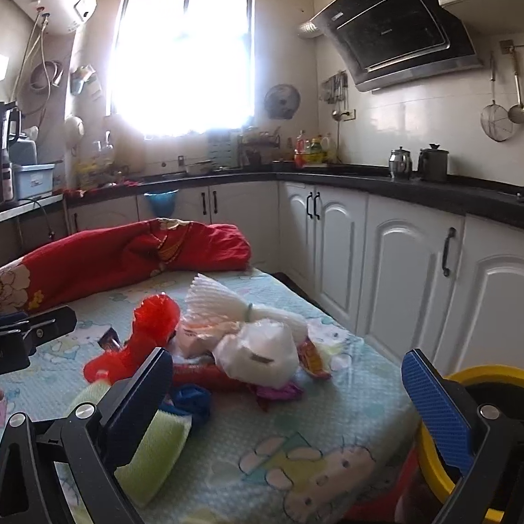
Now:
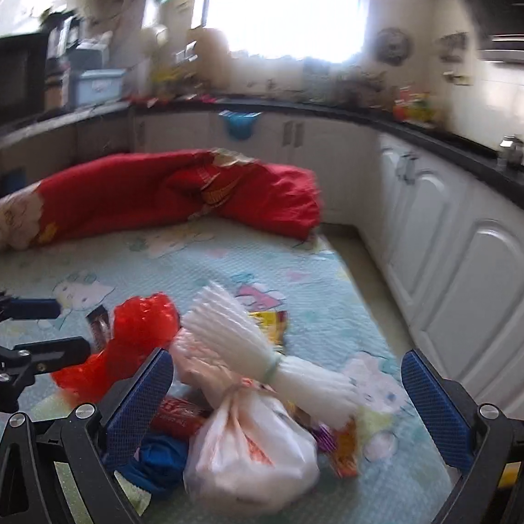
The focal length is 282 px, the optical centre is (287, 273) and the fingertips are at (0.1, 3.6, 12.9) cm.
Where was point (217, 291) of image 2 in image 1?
[202, 278]
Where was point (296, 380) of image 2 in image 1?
[265, 312]
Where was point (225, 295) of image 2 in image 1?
[208, 279]
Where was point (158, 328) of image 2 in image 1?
[169, 311]
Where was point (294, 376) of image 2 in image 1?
[263, 310]
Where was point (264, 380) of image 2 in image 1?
[246, 316]
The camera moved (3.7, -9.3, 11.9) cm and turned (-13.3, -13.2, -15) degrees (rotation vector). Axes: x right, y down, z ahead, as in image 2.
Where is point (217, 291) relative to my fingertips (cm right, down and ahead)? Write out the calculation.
Match in image 1: (202, 278)
Lens distortion: small
With the camera's turn undone = (202, 278) rotated by (13.3, 13.2, 15) degrees = (278, 199)
Disparity in y = 199 − 291 = -92 px
Pixels from centre = 199 − 273 = -74 px
Depth = (focal length × move down − pixels from centre × move ahead) / disparity = (282 × (-9.3) − (-74) × 11.9) / (-92) = (-2622.6 − (-880.6)) / (-92) = -1742 / (-92) = 18.9 cm
Right of the camera = (x − centre x) × depth / focal length = (217 − 287) × 18.9 / 282 = -4.7 cm
Down from the camera = (y − centre y) × depth / focal length = (291 − 273) × 18.9 / 282 = 1.2 cm
From the fingertips = (right, down, depth) − fingertips = (-4.7, 1.2, 18.9) − (0.1, 3.6, 12.9) = (-4.8, -2.4, 6.0) cm
If I closed now, would that point be between the fingertips? no
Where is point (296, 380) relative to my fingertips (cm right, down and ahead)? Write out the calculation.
Match in image 1: (265, 312)
Lens distortion: small
With the camera's turn undone = (265, 312) rotated by (13.3, 13.2, 15) degrees = (329, 248)
Disparity in y = 248 − 380 = -132 px
Pixels from centre = 248 − 273 = -25 px
Depth = (focal length × move down − pixels from centre × move ahead) / disparity = (282 × (-9.3) − (-25) × 11.9) / (-132) = (-2622.6 − (-297.5)) / (-132) = -2325.1 / (-132) = 17.6 cm
Right of the camera ≈ 0.6 cm
Down from the camera ≈ 7.0 cm
From the fingertips = (right, down, depth) − fingertips = (0.6, 7.0, 17.6) − (0.1, 3.6, 12.9) = (0.5, 3.4, 4.7) cm
If I closed now, would that point be between the fingertips? no
